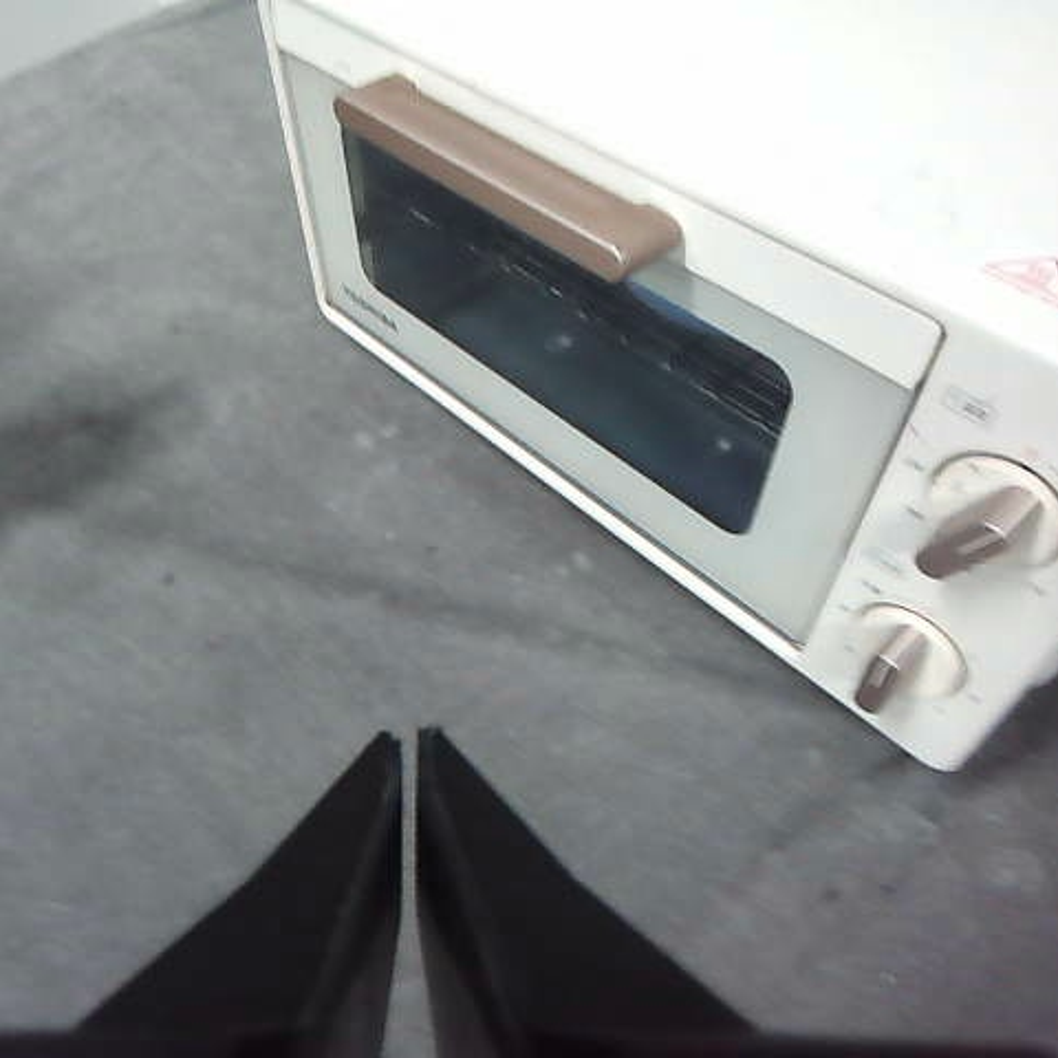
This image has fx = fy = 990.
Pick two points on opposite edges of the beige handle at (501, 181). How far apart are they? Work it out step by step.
Real size ≈ 2.5 cm
Endpoints: (486, 211), (520, 146)
Apparent size = √((520 - 486)² + (211 - 146)²) = 73 px
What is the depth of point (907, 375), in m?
0.26
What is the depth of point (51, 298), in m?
0.60
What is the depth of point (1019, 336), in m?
0.23
